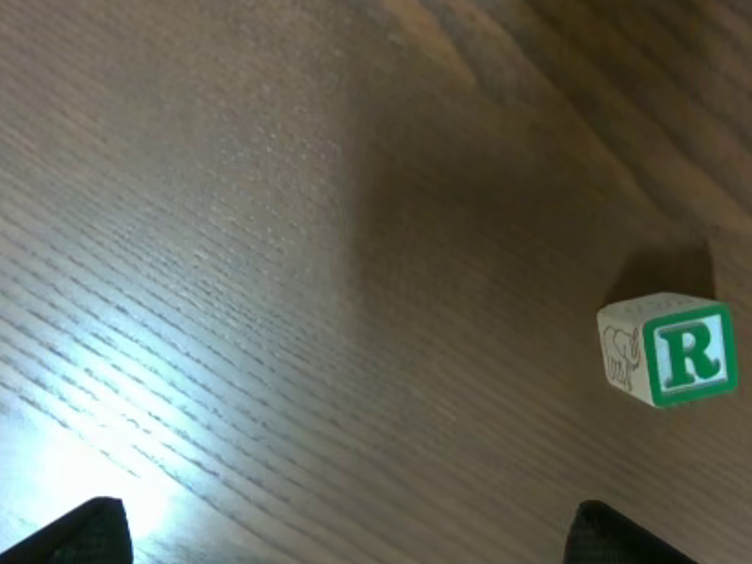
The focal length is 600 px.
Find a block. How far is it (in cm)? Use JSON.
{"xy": [665, 330], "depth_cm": 18.7}
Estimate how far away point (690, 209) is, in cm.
21.2
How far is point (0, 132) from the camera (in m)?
0.195
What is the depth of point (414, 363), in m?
0.215
